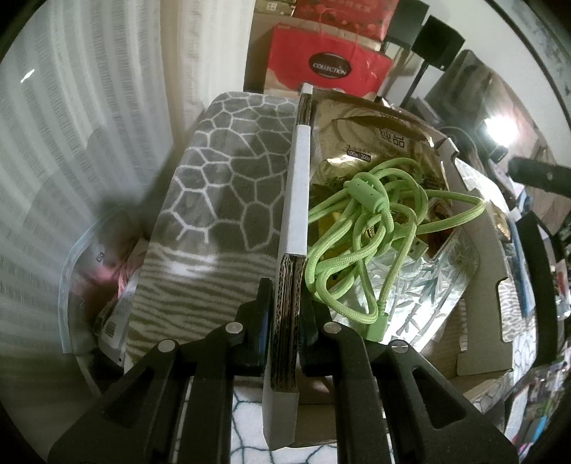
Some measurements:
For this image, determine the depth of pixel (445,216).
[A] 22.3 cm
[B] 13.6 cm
B

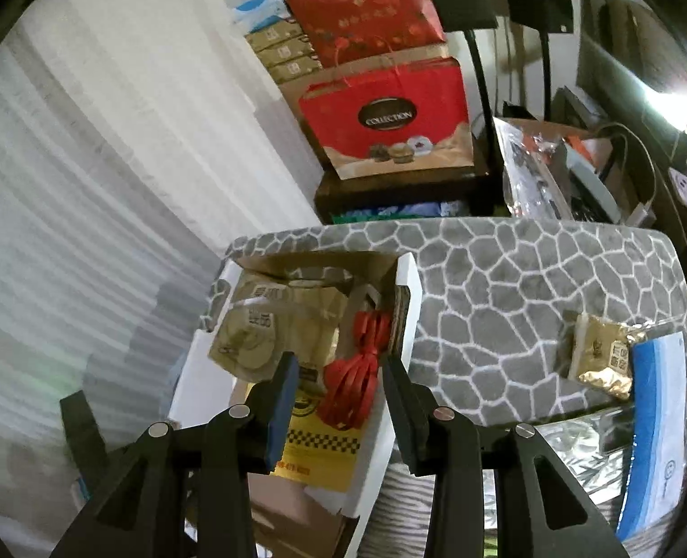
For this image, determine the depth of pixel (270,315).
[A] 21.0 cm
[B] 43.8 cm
A

